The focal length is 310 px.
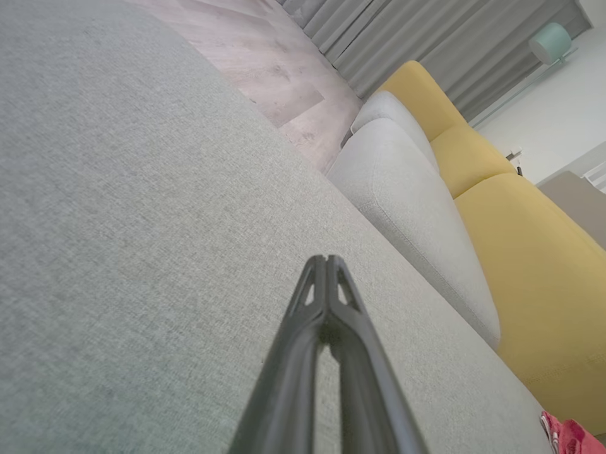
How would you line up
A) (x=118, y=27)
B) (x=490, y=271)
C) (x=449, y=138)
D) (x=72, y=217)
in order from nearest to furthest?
1. (x=72, y=217)
2. (x=118, y=27)
3. (x=490, y=271)
4. (x=449, y=138)

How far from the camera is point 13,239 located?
0.409ft

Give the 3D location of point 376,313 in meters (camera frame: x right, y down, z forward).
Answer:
(0.065, 0.077, 0.265)

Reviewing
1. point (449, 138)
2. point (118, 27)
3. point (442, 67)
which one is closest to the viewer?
point (118, 27)

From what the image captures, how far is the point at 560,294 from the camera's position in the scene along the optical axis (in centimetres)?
75.0

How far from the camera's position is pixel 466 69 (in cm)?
303.4

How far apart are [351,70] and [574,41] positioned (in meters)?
2.118

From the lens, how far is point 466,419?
0.266 meters

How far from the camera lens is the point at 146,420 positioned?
0.118m

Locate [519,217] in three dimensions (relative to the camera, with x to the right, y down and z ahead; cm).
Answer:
(82.0, -3.6, 110.1)

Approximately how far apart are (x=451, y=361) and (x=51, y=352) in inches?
13.26

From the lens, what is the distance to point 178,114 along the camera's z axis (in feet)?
0.821

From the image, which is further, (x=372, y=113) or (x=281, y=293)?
(x=372, y=113)

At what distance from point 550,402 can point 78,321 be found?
953 millimetres

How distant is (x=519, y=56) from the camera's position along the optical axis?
9.386 feet

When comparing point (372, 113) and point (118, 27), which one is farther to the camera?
point (372, 113)

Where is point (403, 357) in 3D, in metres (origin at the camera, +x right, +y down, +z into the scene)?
(0.085, 0.112, 0.252)

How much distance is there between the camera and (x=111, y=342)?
126 millimetres

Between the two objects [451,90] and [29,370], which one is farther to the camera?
[451,90]

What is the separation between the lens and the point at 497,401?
338 millimetres

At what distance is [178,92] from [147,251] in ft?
0.559

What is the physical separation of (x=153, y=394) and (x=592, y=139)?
2243mm

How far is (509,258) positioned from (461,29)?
2904mm
